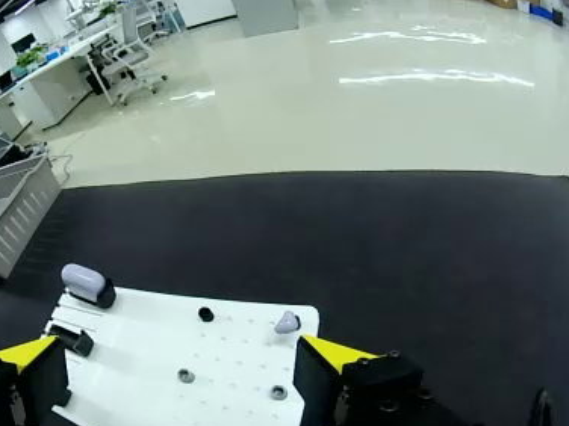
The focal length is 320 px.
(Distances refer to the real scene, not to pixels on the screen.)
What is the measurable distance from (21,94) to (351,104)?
3565 millimetres

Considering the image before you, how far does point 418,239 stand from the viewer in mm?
309

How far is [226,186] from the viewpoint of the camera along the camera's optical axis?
407mm

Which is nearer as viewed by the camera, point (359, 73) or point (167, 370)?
point (167, 370)

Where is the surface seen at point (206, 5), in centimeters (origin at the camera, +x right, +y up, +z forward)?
(-94.5, 321.3, 407.4)

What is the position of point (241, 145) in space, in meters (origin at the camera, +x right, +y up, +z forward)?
(-0.244, 0.398, 1.860)

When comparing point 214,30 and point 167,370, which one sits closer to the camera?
point 167,370

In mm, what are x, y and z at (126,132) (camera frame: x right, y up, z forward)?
(-1261, 691, 2344)

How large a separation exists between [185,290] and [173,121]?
224.6 cm

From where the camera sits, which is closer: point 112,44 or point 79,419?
point 79,419

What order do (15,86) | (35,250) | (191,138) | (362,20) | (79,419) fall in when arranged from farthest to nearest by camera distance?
(362,20) → (15,86) → (191,138) → (35,250) → (79,419)

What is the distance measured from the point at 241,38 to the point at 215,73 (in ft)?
3.558

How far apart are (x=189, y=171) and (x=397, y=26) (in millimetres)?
2937

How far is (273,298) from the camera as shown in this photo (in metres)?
0.288

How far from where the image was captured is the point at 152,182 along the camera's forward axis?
44.2 centimetres

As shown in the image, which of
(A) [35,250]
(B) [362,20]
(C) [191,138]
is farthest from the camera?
(B) [362,20]

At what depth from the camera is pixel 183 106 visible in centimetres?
242.1

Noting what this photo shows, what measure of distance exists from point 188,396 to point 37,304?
0.844 ft

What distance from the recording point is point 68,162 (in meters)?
2.228

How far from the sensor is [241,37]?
359.2 centimetres

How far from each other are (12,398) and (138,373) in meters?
0.225

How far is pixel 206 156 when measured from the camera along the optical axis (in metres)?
1.856

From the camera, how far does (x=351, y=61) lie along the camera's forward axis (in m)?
2.463
